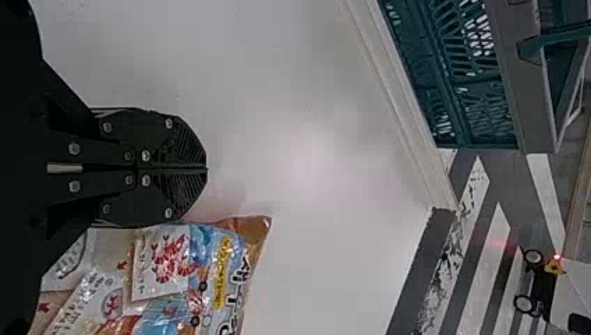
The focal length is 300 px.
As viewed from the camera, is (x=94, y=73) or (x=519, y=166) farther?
(x=519, y=166)

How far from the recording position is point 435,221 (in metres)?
2.072

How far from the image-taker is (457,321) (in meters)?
2.439

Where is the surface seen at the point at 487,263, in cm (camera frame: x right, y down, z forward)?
(173.3, 89.9, 278.4)

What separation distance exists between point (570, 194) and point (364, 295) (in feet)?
21.721

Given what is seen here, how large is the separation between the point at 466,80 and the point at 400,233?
208mm

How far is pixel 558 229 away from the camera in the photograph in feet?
15.346

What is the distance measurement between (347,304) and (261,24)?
1.005 feet

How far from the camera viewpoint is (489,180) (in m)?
2.669

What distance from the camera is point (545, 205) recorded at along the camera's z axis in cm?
407.6

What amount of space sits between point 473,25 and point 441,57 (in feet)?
0.132

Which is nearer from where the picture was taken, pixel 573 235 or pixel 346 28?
pixel 346 28

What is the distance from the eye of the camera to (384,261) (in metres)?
0.386

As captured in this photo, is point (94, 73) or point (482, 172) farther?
point (482, 172)

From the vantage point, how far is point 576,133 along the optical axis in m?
5.061

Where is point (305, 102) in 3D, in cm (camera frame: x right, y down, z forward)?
(0.5, -6.0, 28.7)

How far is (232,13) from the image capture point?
0.764 ft

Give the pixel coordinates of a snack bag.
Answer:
(223, 272)
